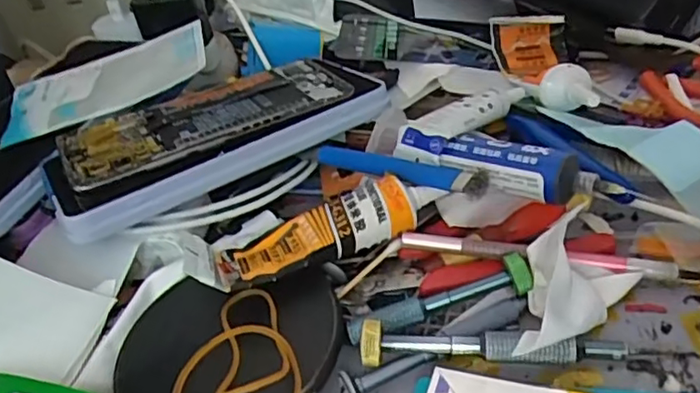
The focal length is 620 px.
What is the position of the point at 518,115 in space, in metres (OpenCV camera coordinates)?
(0.094, -0.045, 0.347)

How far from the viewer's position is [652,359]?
0.236 metres

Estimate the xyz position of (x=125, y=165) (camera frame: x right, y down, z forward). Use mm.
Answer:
(-115, -16, 319)

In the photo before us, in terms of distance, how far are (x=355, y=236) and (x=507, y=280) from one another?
70mm

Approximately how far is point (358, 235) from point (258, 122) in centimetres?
9.9

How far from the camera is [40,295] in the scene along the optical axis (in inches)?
11.50

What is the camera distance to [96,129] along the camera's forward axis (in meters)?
0.358

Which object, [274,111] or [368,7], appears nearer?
[274,111]

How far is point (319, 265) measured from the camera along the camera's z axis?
0.287m

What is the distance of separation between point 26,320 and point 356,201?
0.529ft

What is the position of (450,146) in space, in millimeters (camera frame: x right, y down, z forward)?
(50, -25, 309)

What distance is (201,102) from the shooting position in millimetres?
371

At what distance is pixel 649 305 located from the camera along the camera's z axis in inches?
10.11

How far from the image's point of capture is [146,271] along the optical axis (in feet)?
1.064

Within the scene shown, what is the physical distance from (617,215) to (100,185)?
258 mm

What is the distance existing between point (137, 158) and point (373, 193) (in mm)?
127

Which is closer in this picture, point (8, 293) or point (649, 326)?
point (649, 326)

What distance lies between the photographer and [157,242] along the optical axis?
311 mm

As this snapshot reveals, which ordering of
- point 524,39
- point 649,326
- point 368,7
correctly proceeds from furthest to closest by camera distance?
1. point 368,7
2. point 524,39
3. point 649,326

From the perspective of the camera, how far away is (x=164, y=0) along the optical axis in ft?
1.568

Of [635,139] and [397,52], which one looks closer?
[635,139]

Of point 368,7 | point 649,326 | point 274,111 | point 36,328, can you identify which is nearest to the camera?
point 649,326

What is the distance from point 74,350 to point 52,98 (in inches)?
8.14
